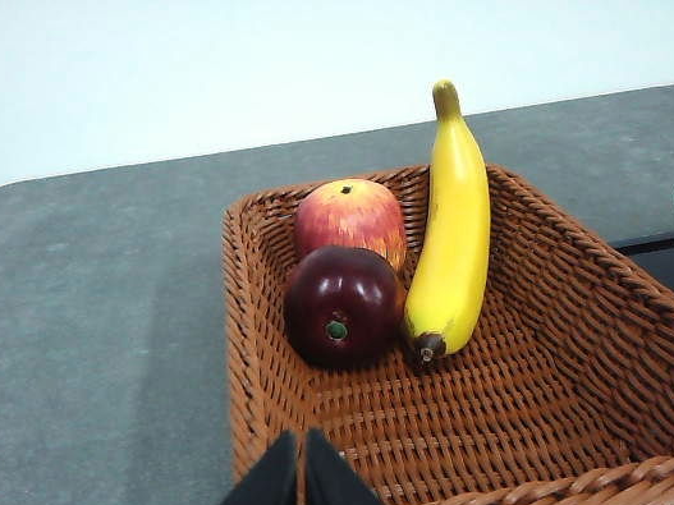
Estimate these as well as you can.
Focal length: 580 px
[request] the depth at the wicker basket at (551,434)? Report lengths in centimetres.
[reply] 26.8 centimetres
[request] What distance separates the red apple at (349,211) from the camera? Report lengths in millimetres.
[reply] 338 millimetres
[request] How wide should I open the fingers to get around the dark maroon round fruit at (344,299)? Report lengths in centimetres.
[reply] 6.1 centimetres
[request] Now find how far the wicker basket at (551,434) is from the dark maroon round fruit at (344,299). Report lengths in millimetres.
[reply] 114 millimetres
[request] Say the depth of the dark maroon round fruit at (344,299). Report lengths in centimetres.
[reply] 29.0 centimetres
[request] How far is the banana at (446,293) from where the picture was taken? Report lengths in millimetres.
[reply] 298 millimetres
